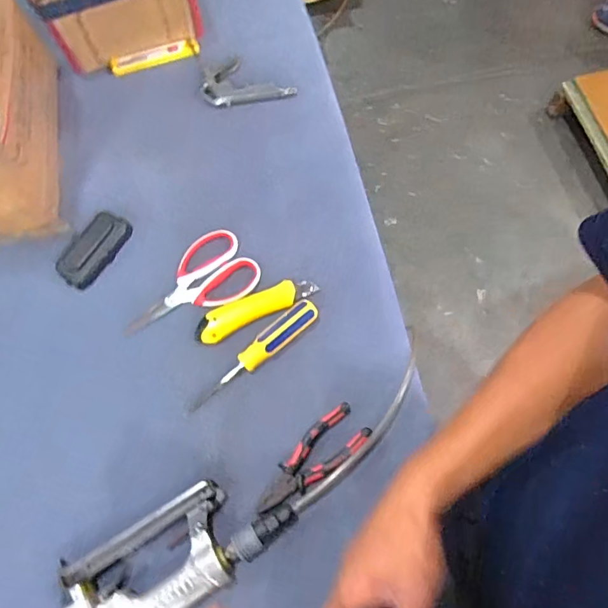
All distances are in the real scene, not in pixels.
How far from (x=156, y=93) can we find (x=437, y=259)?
100.4cm

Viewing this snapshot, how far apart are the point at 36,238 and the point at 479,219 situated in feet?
4.184

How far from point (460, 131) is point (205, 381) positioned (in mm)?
1392

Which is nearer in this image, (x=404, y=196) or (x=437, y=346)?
(x=437, y=346)

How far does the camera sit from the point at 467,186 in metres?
1.549

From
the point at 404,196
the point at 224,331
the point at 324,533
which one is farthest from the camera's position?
the point at 404,196

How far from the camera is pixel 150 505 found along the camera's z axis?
1.770 feet

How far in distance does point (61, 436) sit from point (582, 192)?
5.128 feet

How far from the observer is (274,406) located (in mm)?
571

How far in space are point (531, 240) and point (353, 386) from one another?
3.635 ft

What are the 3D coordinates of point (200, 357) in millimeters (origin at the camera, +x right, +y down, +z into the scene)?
(-130, 66, 596)

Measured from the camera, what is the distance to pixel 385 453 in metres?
0.559

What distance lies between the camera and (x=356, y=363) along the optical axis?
59.0 cm

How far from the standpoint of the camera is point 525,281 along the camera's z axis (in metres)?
1.409

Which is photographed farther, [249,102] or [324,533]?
[249,102]

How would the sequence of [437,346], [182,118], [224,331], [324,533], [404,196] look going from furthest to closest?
1. [404,196]
2. [437,346]
3. [182,118]
4. [224,331]
5. [324,533]

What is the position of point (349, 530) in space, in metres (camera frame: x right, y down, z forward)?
(0.052, 0.257, 0.542)

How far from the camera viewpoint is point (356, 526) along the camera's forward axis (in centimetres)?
54.3

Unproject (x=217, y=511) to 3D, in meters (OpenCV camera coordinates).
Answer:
(-0.096, 0.231, 0.534)

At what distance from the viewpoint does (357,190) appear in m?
0.680

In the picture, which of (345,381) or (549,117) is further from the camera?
(549,117)

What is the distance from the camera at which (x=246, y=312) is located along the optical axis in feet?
1.983

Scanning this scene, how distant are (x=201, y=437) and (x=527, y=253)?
121.2 centimetres
